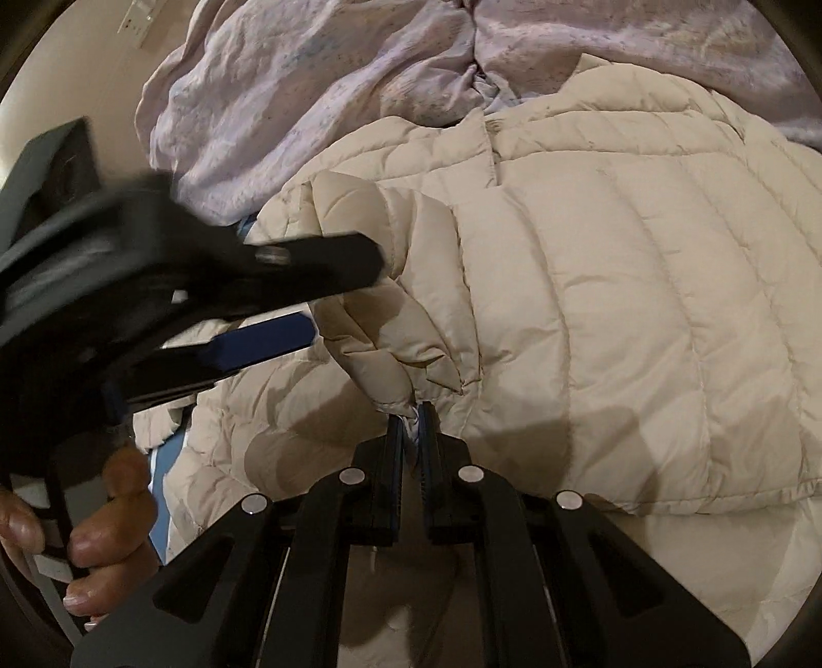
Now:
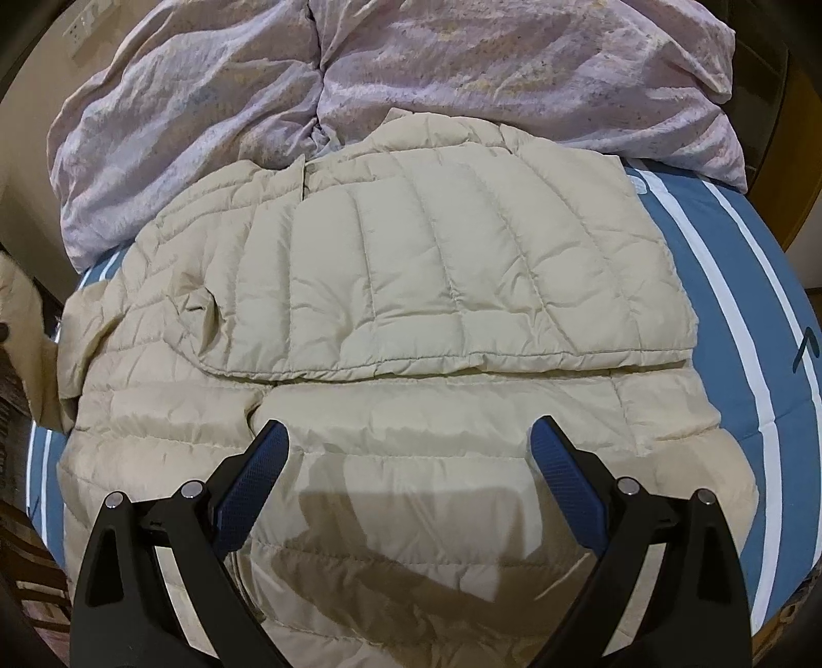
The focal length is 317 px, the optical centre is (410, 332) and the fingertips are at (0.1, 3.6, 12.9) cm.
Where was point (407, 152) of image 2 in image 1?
[621, 115]
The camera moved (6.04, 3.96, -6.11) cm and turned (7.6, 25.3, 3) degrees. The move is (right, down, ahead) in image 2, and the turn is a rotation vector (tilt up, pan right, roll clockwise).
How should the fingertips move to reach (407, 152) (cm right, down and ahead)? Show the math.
In image 1: (621, 115)
Lens distortion: too large to triangulate
Depth ≈ 25.5 cm
Right of the camera ≈ -0.3 cm
Down from the camera ≈ -16.4 cm
From the fingertips = (right, down, depth) - fingertips = (-0.3, -16.4, 25.5) - (0.1, 3.6, 12.9) = (-0.4, -20.0, 12.6) cm
Would the fingertips close on that exact spot? no
